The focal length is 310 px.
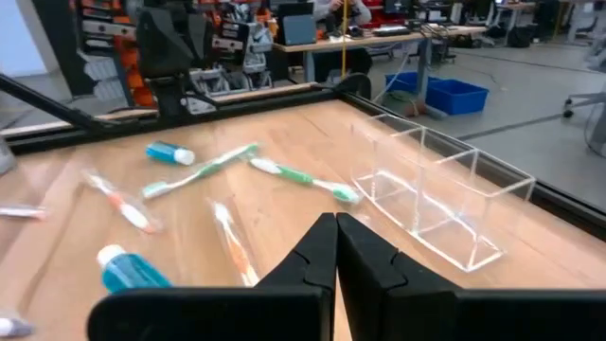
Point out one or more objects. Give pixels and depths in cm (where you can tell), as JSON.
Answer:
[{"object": "green-handled toothbrush", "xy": [305, 178], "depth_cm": 39.8}, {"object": "see-through rectangular box", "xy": [431, 190]}]

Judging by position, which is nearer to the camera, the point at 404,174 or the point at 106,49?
the point at 106,49

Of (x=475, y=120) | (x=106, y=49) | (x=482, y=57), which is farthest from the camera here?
(x=482, y=57)

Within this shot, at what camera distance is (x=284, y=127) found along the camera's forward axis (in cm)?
57.9

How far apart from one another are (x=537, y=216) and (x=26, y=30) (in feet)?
16.400

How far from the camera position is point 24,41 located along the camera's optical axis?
3.558m

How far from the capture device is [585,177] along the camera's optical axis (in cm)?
185.0

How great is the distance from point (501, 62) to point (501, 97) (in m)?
1.485

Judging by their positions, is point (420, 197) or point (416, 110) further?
point (416, 110)

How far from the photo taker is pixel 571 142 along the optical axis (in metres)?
2.270

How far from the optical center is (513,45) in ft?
16.534

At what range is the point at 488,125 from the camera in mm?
2633

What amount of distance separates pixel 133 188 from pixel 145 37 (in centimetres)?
19.8

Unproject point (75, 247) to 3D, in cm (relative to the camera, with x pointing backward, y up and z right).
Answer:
(-31.5, -7.7, -23.7)

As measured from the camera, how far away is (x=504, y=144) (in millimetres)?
2318

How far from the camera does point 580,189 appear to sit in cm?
174.6

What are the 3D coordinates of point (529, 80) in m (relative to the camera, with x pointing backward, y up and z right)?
(-3.690, 1.128, 2.732)

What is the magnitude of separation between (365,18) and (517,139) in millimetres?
1530
